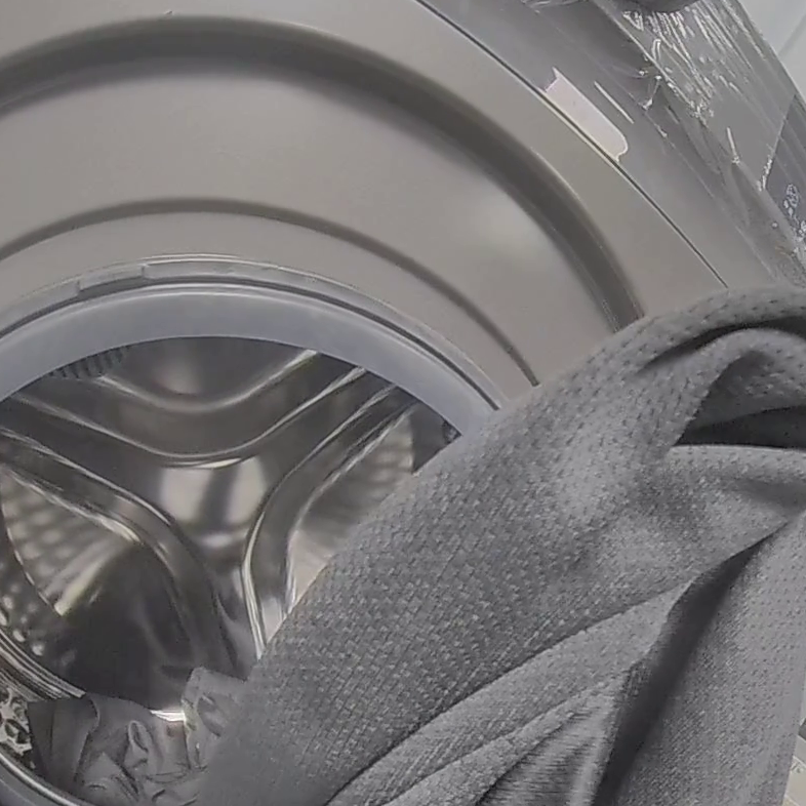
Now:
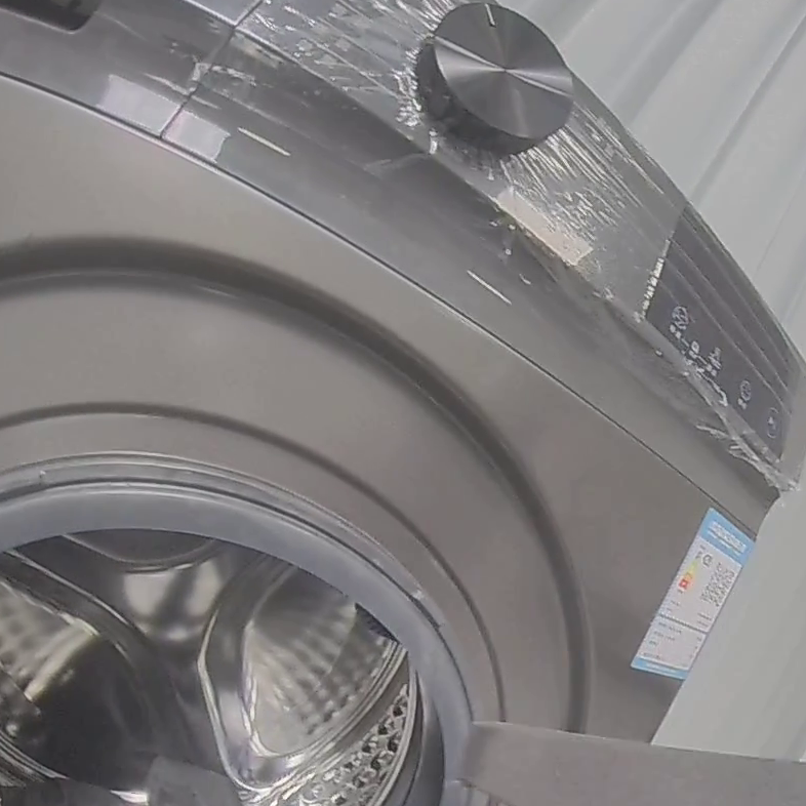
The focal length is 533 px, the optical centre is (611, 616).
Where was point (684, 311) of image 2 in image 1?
[796, 191]
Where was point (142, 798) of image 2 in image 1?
[178, 715]
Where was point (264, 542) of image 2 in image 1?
[380, 364]
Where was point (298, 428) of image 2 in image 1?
[429, 252]
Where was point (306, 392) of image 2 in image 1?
[440, 214]
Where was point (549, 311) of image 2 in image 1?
[681, 167]
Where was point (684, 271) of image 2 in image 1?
[795, 154]
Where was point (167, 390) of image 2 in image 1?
[293, 194]
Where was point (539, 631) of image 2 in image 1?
hidden
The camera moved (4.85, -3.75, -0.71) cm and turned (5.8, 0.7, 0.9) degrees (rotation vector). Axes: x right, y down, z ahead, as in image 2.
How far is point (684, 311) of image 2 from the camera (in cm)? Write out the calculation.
Same point in image 1: (796, 191)
Lens distortion: too large to triangulate
Depth ≈ 23.9 cm
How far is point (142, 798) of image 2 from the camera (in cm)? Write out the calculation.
Same point in image 1: (178, 715)
Lens distortion: too large to triangulate
Depth ≈ 37.2 cm
